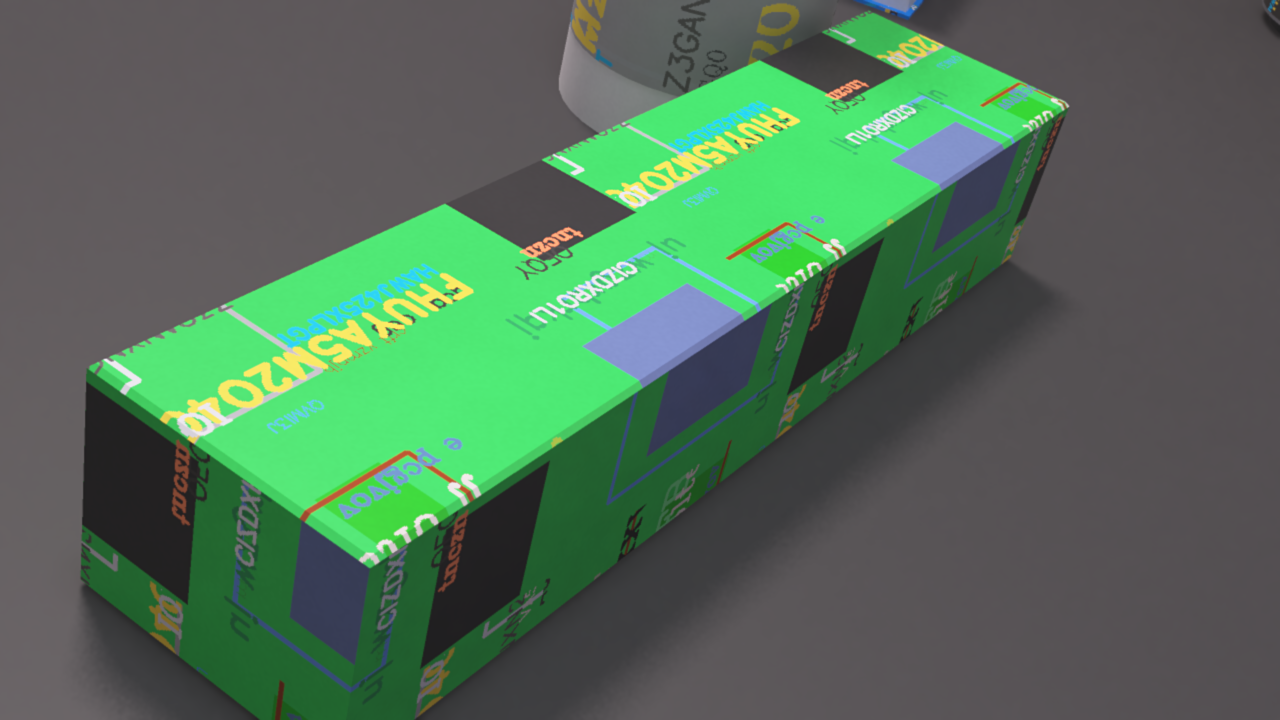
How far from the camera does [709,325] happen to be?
246 mm

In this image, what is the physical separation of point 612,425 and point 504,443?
0.066 ft

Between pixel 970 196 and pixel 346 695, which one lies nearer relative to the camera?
pixel 346 695

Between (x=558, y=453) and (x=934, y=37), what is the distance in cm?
26.6

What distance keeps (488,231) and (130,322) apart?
0.067 meters

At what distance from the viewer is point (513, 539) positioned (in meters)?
0.221

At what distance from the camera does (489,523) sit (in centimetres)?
21.3

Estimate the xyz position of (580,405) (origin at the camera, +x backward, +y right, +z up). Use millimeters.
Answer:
(-224, -8, -6)

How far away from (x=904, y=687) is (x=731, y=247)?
7.1 cm

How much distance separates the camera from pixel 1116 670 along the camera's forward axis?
261mm

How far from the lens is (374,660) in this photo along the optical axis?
205 millimetres

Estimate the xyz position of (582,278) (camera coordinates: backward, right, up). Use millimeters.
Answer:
(-250, -8, 12)

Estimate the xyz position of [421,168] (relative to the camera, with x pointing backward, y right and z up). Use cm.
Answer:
(-34.1, -4.3, 3.8)

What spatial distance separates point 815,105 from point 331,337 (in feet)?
0.402

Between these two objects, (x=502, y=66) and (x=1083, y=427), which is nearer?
(x=1083, y=427)

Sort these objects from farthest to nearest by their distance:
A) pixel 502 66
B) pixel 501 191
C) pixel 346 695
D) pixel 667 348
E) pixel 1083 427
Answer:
1. pixel 502 66
2. pixel 1083 427
3. pixel 501 191
4. pixel 667 348
5. pixel 346 695

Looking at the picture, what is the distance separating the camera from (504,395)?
22.3 centimetres

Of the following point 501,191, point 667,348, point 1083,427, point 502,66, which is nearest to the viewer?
point 667,348

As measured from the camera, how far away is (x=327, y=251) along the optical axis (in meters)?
0.310

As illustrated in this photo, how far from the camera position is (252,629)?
0.211 metres

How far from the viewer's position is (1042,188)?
1.284 feet

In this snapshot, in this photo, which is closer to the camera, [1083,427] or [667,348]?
[667,348]

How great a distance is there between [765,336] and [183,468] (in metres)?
0.093
